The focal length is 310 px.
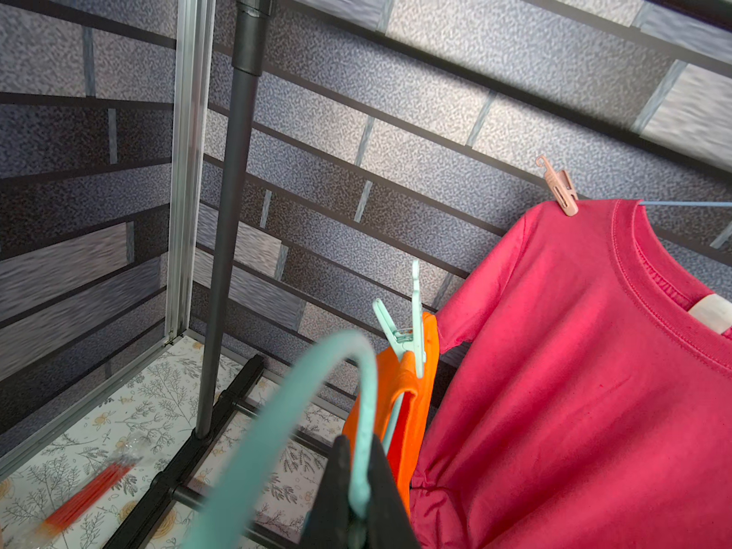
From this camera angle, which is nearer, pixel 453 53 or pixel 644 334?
pixel 644 334

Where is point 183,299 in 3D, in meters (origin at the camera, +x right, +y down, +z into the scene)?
(-0.421, 0.054, 0.690)

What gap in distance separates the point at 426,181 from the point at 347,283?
0.23 meters

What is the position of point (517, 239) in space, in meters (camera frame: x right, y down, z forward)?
(0.202, -0.045, 0.426)

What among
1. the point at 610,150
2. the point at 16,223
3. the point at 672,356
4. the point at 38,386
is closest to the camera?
the point at 672,356

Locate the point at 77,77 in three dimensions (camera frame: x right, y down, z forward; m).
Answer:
(-0.344, -0.220, 0.350)

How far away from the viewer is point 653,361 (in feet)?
1.02

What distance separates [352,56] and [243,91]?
0.804 feet

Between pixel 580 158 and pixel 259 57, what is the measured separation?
428mm

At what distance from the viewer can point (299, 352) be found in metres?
0.69

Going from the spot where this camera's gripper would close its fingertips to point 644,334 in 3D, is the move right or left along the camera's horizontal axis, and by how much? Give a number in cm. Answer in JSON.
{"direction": "right", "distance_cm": 27.6}

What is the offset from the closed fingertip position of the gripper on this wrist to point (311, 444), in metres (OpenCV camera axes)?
(-0.100, 0.252, 0.485)

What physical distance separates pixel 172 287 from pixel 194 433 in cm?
30.8

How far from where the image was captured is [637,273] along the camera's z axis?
31.9 cm

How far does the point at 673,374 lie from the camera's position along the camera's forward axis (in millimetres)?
296

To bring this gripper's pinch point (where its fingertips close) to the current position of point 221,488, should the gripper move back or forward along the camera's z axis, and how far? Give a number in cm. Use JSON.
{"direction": "back", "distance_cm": 5.1}

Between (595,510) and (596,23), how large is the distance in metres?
0.52

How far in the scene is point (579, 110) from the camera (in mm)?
419

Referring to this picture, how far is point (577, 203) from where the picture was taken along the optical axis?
1.230 feet

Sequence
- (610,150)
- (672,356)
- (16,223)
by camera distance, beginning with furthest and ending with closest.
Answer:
1. (610,150)
2. (16,223)
3. (672,356)

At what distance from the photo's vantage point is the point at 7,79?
0.29 m

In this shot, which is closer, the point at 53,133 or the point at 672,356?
the point at 672,356

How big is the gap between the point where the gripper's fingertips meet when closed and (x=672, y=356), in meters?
0.35

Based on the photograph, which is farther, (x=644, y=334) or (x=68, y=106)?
(x=68, y=106)

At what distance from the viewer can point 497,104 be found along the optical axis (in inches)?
17.12

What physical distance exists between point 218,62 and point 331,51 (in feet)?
0.63

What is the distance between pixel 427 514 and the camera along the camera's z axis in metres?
0.53
